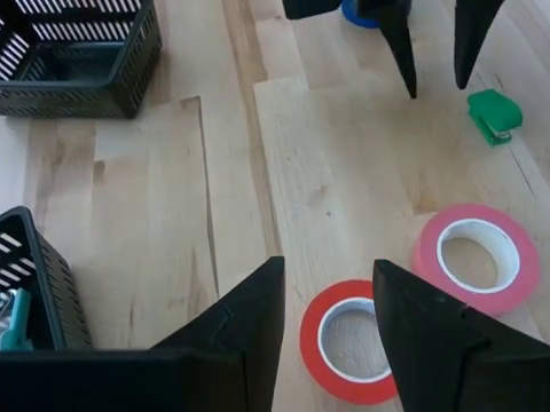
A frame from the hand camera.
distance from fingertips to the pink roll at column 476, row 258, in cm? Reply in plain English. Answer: The straight-line distance between the gripper tips and the pink roll at column 476, row 258 is 15.0 centimeters.
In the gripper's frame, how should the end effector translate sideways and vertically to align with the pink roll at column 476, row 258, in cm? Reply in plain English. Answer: To center the pink roll at column 476, row 258 on the tool axis, the gripper moves 9.8 centimeters to the right and 4.8 centimeters down.
